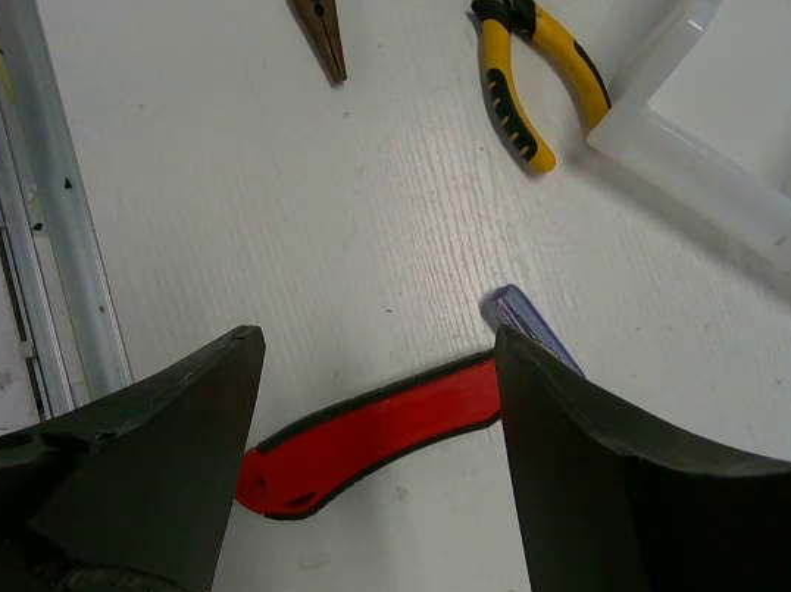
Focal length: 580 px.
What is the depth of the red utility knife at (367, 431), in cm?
25.9
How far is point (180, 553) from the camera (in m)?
0.096
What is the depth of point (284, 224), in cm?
28.6
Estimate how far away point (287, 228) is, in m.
0.285
